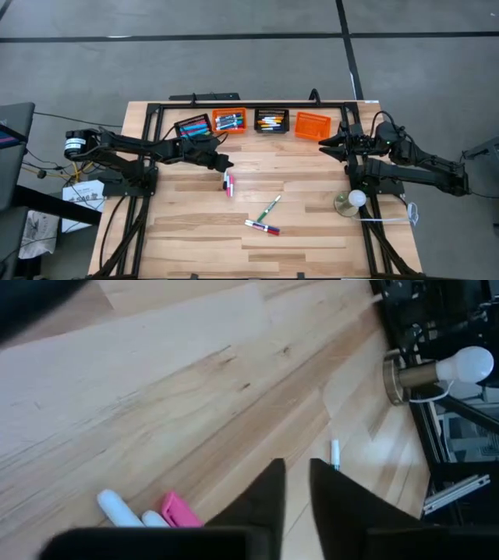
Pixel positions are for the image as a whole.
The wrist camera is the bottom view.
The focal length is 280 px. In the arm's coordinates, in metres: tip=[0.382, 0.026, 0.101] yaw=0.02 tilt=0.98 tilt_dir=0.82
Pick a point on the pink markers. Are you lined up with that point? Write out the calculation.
Pink markers: pixel (183, 513)
Going straight down, the gripper lands at: (169, 486)
Offset right in the picture ≈ 0.008 m
Offset up in the picture ≈ -0.017 m
Picture right, in the arm's axes = (cos(yaw), sin(yaw)) = (cos(0.02), sin(0.02)) = (1.000, 0.020)
Picture up, in the arm's axes = (-sin(yaw), cos(yaw)) = (-0.020, 1.000)
Move = offset right × picture right + offset up × picture up = 0.008 × (1.000, 0.020) + (-0.017) × (-0.020, 1.000) = (0.008, -0.017) m
Target = tip + move = (0.382, 0.026) + (0.008, -0.017) = (0.390, 0.009) m
Length of the move = √(0.008² + (-0.017)²) = 0.019 m
Lined up (within 0.02 m)? 0.019 < 0.02, so yes
